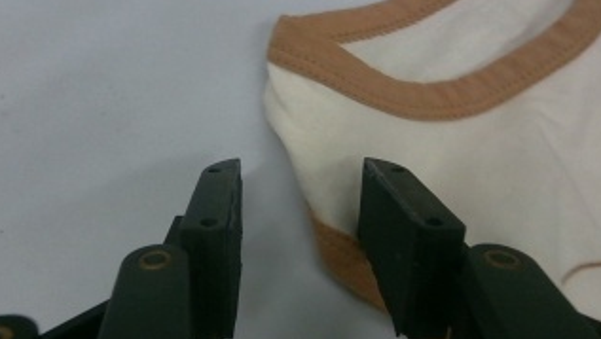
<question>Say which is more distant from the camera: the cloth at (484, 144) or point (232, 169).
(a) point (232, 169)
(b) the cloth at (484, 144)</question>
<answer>b</answer>
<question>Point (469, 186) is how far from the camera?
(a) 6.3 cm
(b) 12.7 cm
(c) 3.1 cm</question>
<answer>b</answer>
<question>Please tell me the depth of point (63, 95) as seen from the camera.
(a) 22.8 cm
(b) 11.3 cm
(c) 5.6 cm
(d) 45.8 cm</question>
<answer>b</answer>
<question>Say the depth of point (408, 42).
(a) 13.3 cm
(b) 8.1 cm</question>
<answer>a</answer>
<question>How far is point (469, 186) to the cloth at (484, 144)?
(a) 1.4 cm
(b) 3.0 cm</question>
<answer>a</answer>
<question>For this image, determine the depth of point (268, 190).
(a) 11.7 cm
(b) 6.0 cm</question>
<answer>a</answer>
